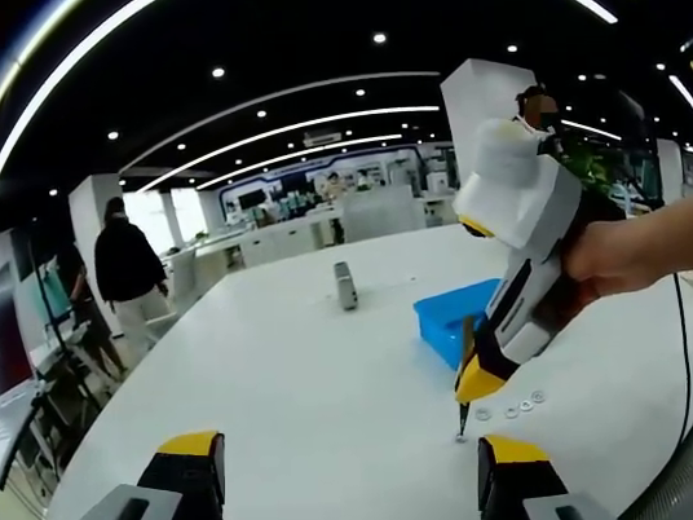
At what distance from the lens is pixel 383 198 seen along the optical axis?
1849 millimetres

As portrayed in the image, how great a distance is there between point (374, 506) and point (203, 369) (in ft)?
1.287

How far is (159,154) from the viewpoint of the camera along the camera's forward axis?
3773 millimetres

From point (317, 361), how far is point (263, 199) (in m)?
5.434

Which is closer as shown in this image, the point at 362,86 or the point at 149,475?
the point at 149,475

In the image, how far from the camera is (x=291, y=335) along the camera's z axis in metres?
0.479

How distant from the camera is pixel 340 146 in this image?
17.555 feet

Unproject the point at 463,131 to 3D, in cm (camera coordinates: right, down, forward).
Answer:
(155.5, -182.7, 320.8)

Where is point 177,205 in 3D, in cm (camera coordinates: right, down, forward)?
(-374.0, -137.4, 519.4)

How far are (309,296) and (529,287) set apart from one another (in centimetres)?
55.3

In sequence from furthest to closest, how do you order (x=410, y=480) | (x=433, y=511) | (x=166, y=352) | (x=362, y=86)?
1. (x=362, y=86)
2. (x=166, y=352)
3. (x=410, y=480)
4. (x=433, y=511)

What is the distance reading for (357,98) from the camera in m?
4.199

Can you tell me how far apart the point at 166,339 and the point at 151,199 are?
5579 mm

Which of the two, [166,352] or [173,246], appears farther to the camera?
[173,246]

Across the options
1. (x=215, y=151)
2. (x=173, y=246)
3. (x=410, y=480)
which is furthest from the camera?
(x=173, y=246)

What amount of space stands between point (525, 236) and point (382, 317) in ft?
1.207

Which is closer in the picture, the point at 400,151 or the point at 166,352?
the point at 166,352

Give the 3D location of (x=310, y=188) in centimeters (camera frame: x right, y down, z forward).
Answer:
(-71.8, -147.5, 540.6)

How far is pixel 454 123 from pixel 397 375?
3.996m

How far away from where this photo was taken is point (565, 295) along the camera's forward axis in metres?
0.130

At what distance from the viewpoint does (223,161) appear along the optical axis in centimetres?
527.8

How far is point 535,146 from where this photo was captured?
0.116 metres

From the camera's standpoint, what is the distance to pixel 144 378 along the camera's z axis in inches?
16.39
